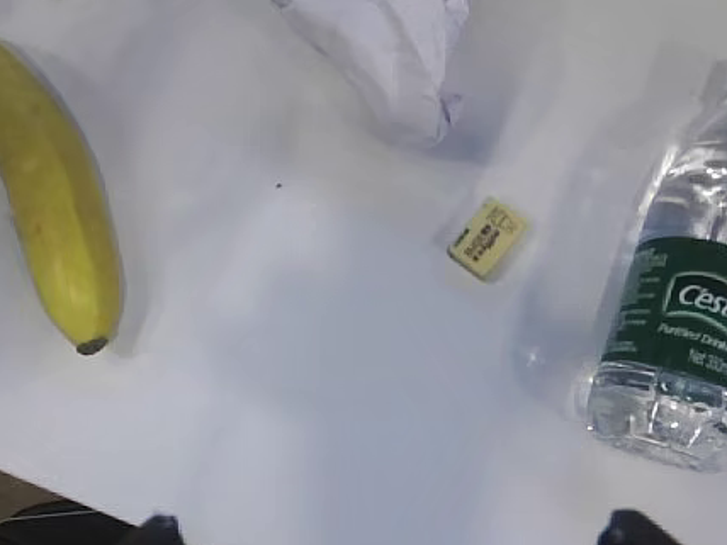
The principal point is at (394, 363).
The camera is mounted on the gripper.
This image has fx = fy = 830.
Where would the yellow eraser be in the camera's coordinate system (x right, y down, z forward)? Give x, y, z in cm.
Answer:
[4.6, -5.8, 37.5]
